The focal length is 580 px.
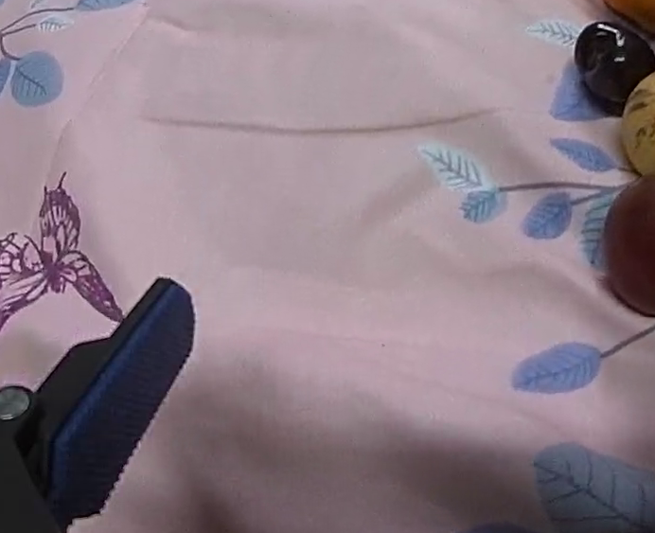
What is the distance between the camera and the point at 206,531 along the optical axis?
0.459 ft

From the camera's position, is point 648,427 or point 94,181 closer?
point 648,427

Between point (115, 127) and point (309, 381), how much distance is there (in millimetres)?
127

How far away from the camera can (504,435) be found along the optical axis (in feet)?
0.437

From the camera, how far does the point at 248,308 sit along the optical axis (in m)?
0.174

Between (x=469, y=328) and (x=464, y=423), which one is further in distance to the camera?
(x=469, y=328)

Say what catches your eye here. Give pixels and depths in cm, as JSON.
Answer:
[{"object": "cloth", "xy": [287, 102], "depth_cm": 20.8}]

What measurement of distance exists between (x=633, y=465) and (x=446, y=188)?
4.03 inches

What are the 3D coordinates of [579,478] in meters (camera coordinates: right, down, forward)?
(0.054, 0.052, 0.120)

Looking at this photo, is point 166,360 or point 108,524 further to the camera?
point 108,524

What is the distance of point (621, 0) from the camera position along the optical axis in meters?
0.178

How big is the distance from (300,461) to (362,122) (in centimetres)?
11.6

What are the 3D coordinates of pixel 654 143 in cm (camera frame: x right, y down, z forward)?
(9.6, -3.3, 14.9)

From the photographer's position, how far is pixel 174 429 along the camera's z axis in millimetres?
151

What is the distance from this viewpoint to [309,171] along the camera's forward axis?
0.193 metres

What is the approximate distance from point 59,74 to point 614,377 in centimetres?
24.4

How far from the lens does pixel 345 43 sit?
216 mm

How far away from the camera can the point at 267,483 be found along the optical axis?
0.142 metres
